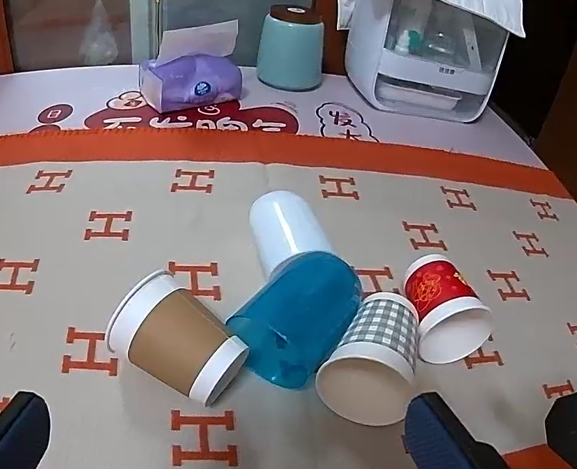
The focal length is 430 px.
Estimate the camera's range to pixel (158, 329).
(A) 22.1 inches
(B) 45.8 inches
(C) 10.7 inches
C
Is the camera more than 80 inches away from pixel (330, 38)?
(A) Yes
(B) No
B
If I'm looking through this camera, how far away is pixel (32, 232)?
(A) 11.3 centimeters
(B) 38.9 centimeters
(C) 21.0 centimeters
B
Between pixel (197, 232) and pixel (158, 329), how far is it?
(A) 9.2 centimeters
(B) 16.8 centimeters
B
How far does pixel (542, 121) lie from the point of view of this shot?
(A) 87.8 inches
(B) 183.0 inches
A
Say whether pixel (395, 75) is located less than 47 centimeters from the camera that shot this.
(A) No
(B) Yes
A
